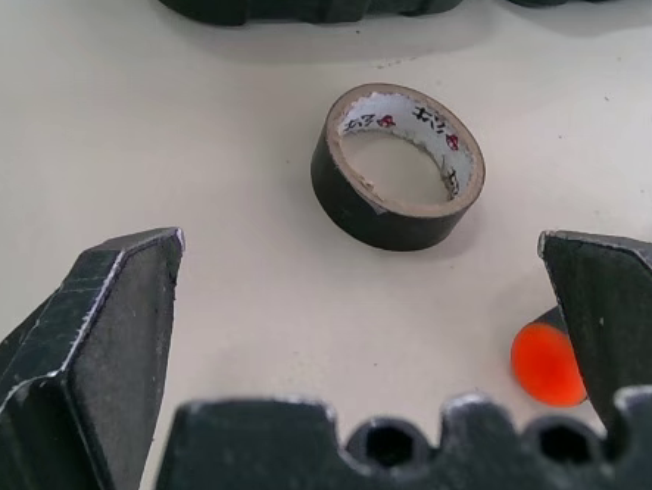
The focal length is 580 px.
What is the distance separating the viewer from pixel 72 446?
0.06 meters

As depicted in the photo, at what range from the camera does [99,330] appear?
0.218 ft

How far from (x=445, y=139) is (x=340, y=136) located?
0.112 ft

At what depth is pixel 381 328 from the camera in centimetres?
15.5

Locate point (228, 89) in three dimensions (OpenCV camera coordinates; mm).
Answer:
(-31, -50, 185)

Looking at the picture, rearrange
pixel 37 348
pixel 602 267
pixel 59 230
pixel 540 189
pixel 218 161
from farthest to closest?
pixel 540 189 → pixel 218 161 → pixel 59 230 → pixel 602 267 → pixel 37 348

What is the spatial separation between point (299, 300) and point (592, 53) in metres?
0.19

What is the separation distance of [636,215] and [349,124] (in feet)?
0.36

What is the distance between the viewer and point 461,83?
220 millimetres

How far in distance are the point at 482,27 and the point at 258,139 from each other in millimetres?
125

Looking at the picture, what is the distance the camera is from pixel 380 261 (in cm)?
16.7

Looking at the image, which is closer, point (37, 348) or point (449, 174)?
point (37, 348)

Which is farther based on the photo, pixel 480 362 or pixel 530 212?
pixel 530 212

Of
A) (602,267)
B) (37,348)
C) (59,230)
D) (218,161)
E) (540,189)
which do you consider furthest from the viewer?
(540,189)

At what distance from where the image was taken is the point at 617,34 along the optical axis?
0.900 ft

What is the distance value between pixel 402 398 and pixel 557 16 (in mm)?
209

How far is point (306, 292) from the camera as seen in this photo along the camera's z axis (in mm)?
155

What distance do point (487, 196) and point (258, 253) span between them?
82mm

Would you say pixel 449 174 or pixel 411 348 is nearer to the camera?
pixel 411 348

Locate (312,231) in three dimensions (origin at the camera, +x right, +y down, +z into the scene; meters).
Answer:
(-0.004, -0.004, 0.166)

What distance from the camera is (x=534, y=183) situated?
0.20 m

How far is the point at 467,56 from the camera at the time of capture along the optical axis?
230 mm

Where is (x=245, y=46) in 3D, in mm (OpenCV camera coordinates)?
(-27, -68, 197)
